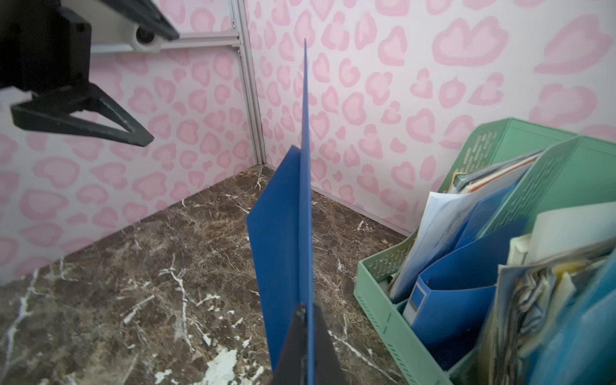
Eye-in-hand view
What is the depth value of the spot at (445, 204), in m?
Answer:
0.205
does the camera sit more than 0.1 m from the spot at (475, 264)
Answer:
yes
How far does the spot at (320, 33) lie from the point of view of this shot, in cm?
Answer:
51.3
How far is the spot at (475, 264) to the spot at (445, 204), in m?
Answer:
0.170
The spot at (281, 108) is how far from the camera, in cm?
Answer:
70.0
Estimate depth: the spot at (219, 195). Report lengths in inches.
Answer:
27.0
